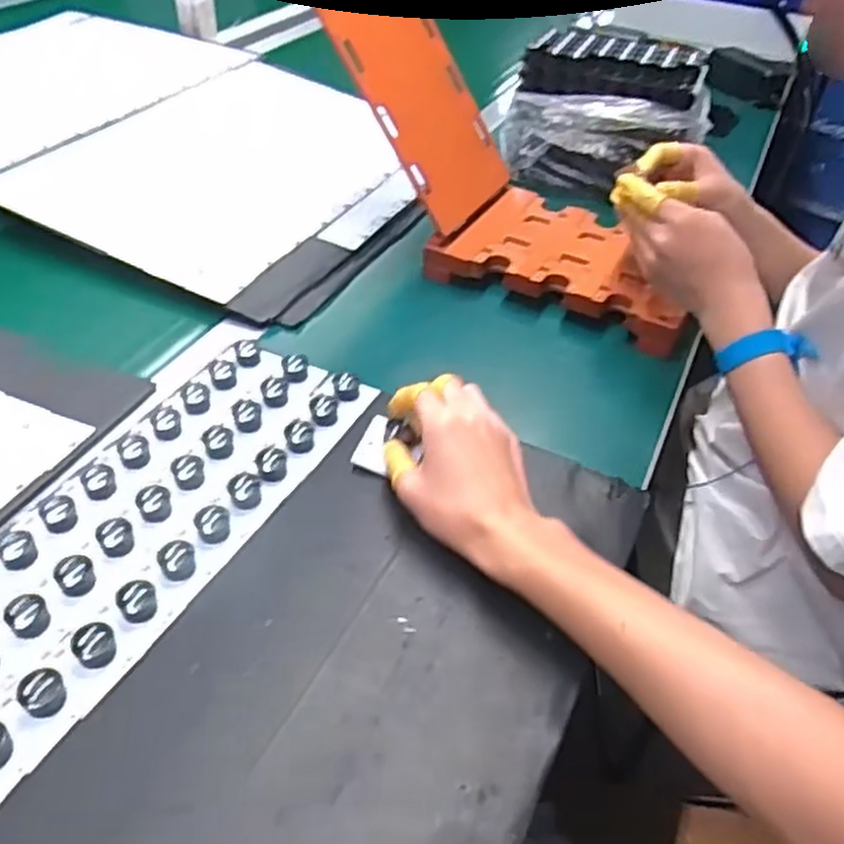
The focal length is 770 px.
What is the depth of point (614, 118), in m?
0.819
